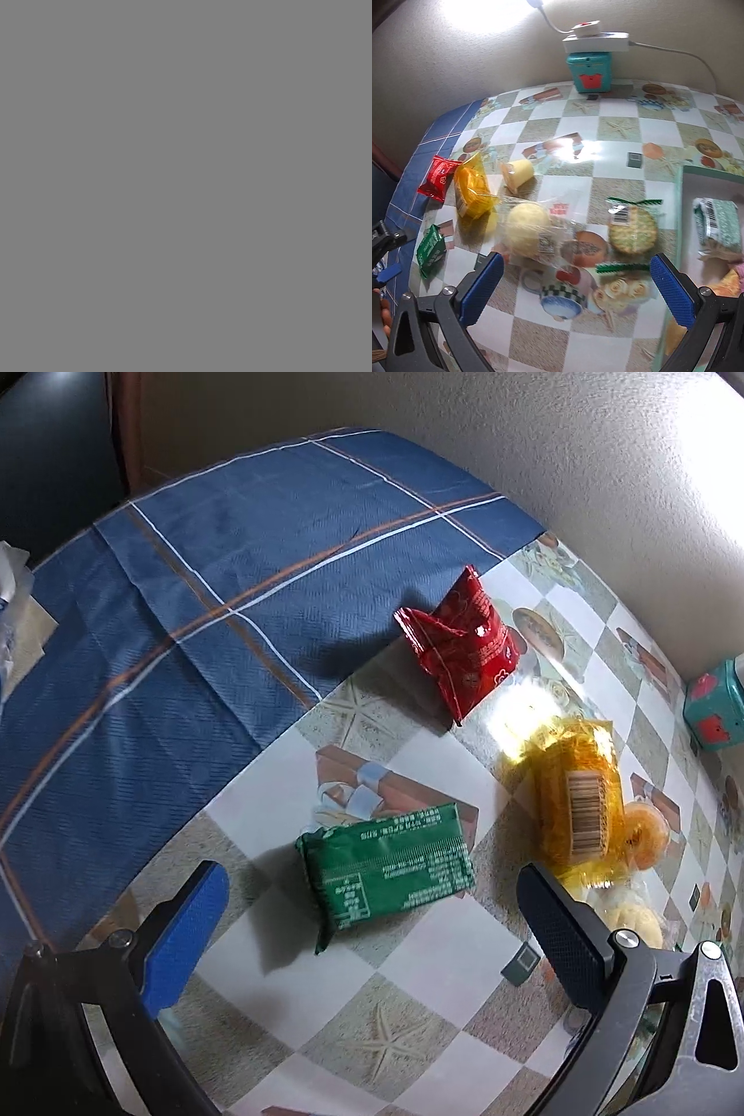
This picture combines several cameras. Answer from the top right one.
Query: What's the range from the camera to the teal-rimmed tray seen at [680, 206]? Round it. Spell it out.
Result: Fourteen centimetres.
Query: Is the small pudding cup seen at [518, 173] at a shallower depth than the round cracker pack seen at [632, 230]? Answer yes or no.
Result: No.
Query: Can you tell how much farther the camera is from the teal box seen at [590, 72] than from the pale bun seen at [530, 228]? Round it. Spell it out.
Result: Eleven centimetres.
Query: How much distance lies between the teal-rimmed tray seen at [680, 206] and the round cracker pack seen at [632, 230], point to point? Round it. Spell it out.
Result: Five centimetres.
Query: how far away is the point at [576, 260] from the camera in this shot
Round it. Spell it out.
Result: Seventeen centimetres.
